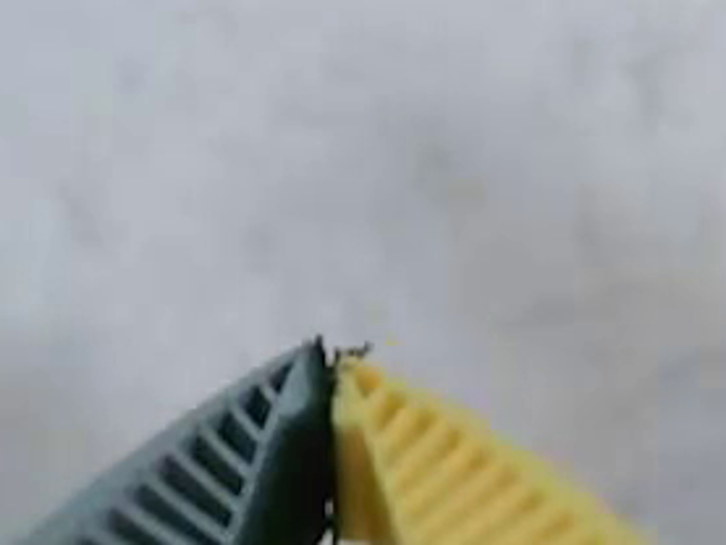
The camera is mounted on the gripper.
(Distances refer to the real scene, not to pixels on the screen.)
From the point at (722, 491), how far is the point at (334, 292)? A rough figure will do.
=> 7 centimetres
How far do you reckon the point at (56, 344) is from the point at (27, 11)? A rough figure will do.
=> 8 centimetres
What's the camera's distance to the point at (334, 268)? A rough figure will do.
=> 22 centimetres
How far does the camera sit from the point at (56, 344)? A rough figure will do.
=> 22 centimetres
Check whether the distance from the camera to the point at (9, 189) exceeds 40 centimetres. Yes or no?
=> No
Which is further off, the point at (363, 297) or the point at (27, 11)?
=> The point at (27, 11)
Can you estimate how far the point at (334, 268) is from the point at (9, 189)? A rough figure will do.
=> 7 centimetres
Is it more than 30 centimetres from the camera to the point at (722, 491)? Yes or no?
=> No
